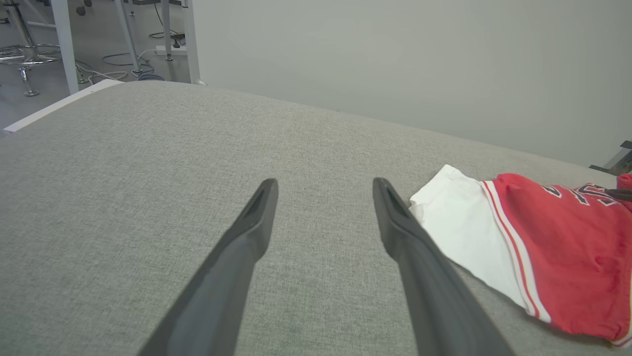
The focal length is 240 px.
Looking at this photo, what's the depth of point (504,214)? Give it in cm. Tell me briefly. Answer: The depth is 25.4cm.
Tell me how far into the scene point (476,53) sits, measured from the camera. Give it in cm. Tell me briefly. Answer: Maybe 52.5cm.
Depth of point (249,97) from the viewer? Give it in cm. Tell me briefly. Answer: About 40.2cm from the camera.
need distance point (217,65) to point (130,173)
Give it in cm. Tell me briefly. Answer: About 50.7cm apart.
Estimate the distance from the camera to point (293,325). Give it in cm. Tell me briefly. Answer: About 15.4cm.
How far would I have to move to get from point (320,34) to point (249,97) in a straight line? Give it in cm. Tell me briefly. Answer: About 27.1cm.
